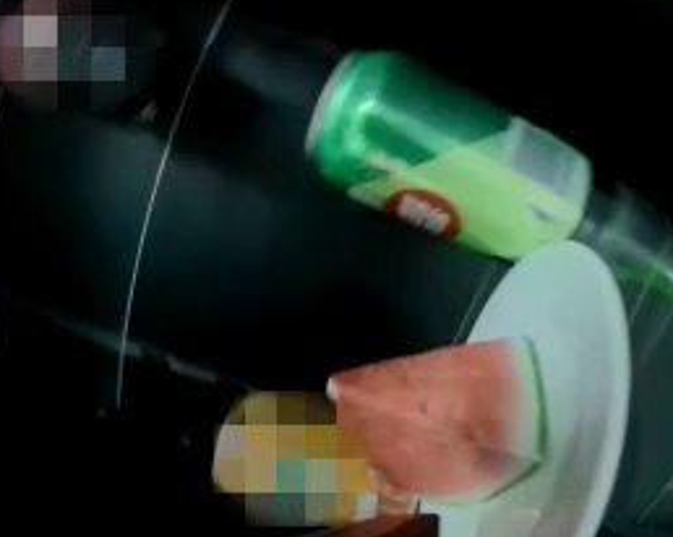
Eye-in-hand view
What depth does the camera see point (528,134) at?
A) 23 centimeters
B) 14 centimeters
B) 14 centimeters
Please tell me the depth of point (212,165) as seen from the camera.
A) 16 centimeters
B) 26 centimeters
B) 26 centimeters
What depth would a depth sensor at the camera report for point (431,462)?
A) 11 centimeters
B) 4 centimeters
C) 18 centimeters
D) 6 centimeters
A) 11 centimeters
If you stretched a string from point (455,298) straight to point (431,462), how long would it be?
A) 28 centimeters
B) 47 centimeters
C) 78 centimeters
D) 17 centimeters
D) 17 centimeters
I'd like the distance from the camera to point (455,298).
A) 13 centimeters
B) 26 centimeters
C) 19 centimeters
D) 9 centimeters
B) 26 centimeters
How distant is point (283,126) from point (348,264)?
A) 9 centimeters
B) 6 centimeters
A) 9 centimeters
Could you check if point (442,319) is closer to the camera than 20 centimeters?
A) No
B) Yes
A) No
